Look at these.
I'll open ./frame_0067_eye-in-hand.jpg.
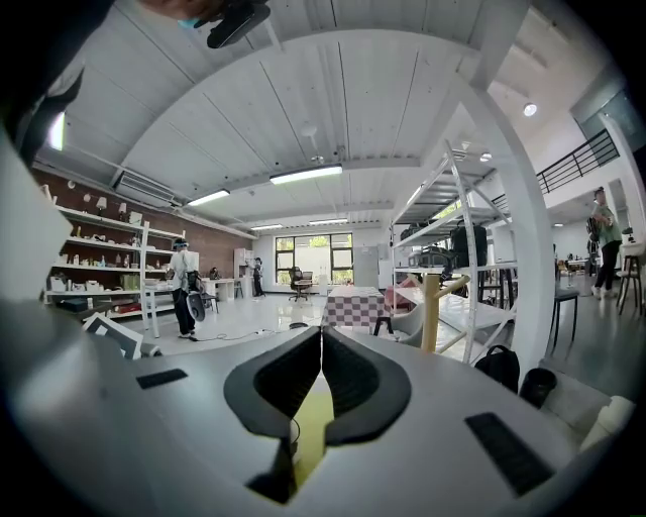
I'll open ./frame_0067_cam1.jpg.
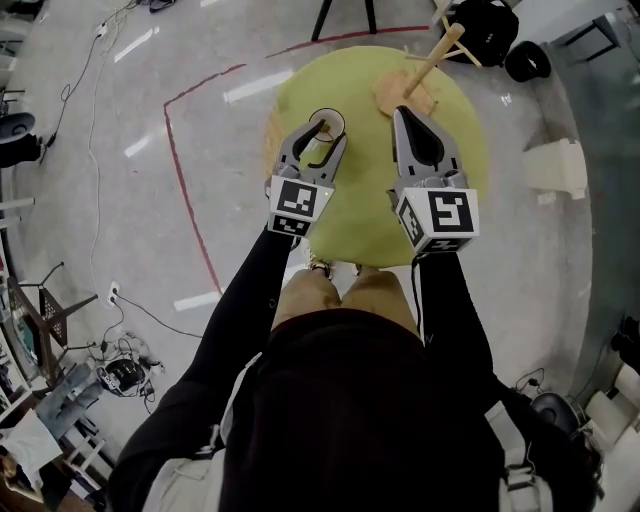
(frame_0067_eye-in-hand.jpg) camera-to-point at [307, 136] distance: 1.85 metres
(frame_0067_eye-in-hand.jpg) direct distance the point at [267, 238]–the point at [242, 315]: 2.59 metres
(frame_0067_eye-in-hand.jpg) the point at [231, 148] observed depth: 1.87 metres
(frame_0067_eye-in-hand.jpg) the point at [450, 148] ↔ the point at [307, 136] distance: 1.84 metres
